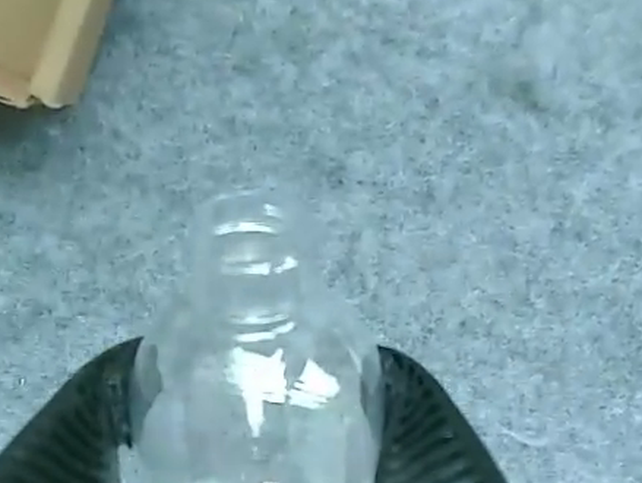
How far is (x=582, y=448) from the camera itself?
23.2 centimetres

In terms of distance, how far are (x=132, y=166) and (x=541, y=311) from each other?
13.7 centimetres

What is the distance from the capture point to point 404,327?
0.213 metres

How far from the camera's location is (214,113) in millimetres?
190

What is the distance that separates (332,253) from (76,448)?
120 mm

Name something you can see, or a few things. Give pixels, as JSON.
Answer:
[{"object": "clear bottle", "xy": [258, 400]}]

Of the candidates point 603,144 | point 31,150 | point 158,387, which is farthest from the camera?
point 603,144

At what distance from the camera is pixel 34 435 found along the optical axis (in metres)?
0.093

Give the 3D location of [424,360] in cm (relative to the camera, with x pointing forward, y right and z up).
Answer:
(21.7, 3.4, -3.9)

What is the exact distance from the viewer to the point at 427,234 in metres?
0.208

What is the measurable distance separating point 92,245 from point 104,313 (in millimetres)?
22

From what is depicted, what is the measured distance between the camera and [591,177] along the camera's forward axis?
212mm

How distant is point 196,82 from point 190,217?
39mm

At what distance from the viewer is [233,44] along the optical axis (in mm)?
187

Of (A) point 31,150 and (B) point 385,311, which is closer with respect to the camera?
(A) point 31,150

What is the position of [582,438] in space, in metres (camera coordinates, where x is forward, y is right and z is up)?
(0.231, 0.089, -0.067)

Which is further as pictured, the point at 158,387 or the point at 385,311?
the point at 385,311

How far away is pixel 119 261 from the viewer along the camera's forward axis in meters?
0.195
